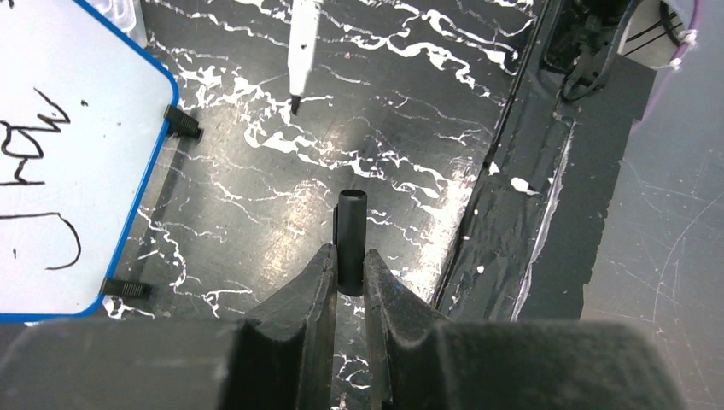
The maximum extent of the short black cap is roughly four centimetres.
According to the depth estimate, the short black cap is fourteen centimetres from the camera.
